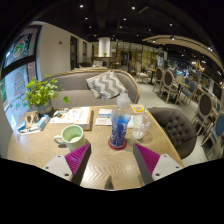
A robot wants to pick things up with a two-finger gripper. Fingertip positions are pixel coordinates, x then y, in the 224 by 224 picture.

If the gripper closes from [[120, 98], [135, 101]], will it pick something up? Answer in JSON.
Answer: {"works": false, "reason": "slips"}

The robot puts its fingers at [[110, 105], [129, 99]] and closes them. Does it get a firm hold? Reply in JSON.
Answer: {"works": true}

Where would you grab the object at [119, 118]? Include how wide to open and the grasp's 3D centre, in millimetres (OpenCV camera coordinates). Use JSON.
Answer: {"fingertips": [[113, 107], [132, 101]], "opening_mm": 72, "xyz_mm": [34, -22, 264]}

